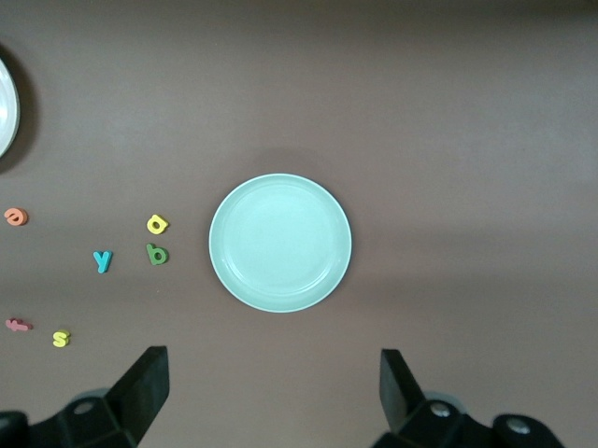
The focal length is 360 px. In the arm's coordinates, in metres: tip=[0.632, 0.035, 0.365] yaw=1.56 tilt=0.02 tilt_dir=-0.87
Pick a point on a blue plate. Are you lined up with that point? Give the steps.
Blue plate: pixel (278, 231)
Going straight down, the gripper lands at: (294, 235)
Error right in the image ≈ -0.023 m
Error up in the image ≈ 0.006 m
Image right, in the arm's axes = (cos(yaw), sin(yaw)) = (cos(1.56), sin(1.56)) = (0.011, 1.000)
Image up, in the arm's axes = (-sin(yaw), cos(yaw)) = (-1.000, 0.011)
Move = error right × image right + error up × image up = -0.023 × (0.011, 1.000) + 0.006 × (-1.000, 0.011) = (-0.006, -0.023) m
Goal = tip + move = (0.632, 0.035) + (-0.006, -0.023) = (0.626, 0.012) m
Length of the move = √((-0.006)² + (-0.023)²) = 0.024 m
Lined up (within 0.02 m)? 0.024 ≥ 0.02, so no
